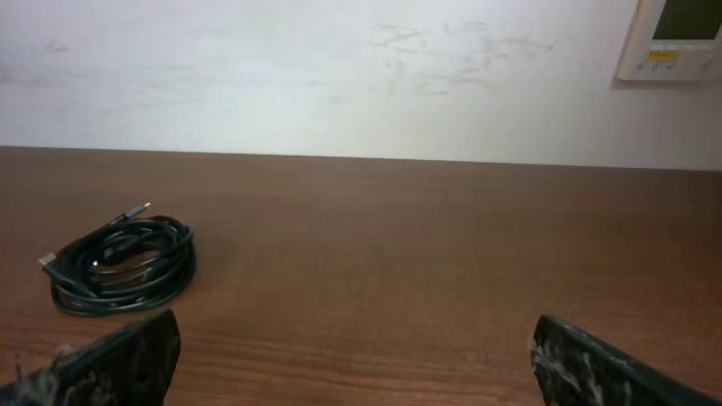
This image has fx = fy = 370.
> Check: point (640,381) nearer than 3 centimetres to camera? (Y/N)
N
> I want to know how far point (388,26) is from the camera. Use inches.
Approximately 20.7 inches
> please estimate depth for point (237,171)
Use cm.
Approximately 58.3 centimetres
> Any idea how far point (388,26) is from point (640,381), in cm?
Approximately 54.4 centimetres
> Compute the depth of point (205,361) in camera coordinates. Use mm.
Approximately 283 millimetres
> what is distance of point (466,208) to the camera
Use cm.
Approximately 48.8 centimetres
